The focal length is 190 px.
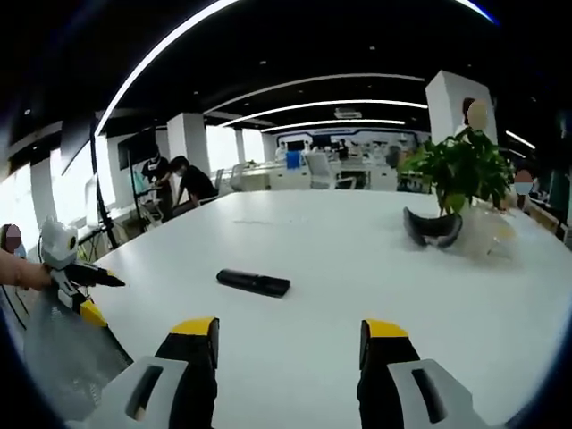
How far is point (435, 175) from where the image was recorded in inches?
15.01

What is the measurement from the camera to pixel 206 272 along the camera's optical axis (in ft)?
1.294

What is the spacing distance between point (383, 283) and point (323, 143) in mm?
5247

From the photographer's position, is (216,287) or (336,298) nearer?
(336,298)

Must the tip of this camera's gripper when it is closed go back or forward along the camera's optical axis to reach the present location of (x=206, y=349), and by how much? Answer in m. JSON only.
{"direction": "back", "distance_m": 0.058}

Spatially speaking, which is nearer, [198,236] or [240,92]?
[198,236]

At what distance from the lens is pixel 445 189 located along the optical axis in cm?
35.8

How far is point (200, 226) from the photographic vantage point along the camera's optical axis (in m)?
0.709

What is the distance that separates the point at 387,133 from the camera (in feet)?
14.054

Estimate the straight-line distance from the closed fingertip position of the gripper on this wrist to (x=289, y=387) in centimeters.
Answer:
12.3

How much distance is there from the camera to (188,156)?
10.921 feet

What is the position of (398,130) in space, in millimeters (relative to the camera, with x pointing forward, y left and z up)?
(4130, -3114, 2789)

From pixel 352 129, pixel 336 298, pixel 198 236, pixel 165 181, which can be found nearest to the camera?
pixel 336 298

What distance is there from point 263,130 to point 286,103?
1433mm

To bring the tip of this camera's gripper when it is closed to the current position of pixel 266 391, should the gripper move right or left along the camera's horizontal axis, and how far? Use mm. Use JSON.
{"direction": "left", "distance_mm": 35}

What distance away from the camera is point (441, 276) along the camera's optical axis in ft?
0.901

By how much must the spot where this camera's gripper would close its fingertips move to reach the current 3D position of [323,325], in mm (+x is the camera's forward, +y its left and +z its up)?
(111, -38, -80)

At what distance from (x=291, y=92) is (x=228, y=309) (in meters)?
4.263

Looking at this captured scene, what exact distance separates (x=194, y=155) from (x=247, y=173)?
1491 millimetres

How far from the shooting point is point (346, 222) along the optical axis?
0.588 metres

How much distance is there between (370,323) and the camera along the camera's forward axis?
0.094 metres

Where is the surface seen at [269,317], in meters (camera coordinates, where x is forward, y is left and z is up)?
(0.263, 0.028, -0.133)

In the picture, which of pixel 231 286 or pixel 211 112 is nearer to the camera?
pixel 231 286

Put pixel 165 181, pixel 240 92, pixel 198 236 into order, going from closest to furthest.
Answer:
pixel 198 236 < pixel 165 181 < pixel 240 92

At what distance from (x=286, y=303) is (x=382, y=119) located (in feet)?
18.888

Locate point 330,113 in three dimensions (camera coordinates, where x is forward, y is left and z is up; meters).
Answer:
(4.662, -1.239, 3.409)

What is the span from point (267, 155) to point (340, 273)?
5.401 metres
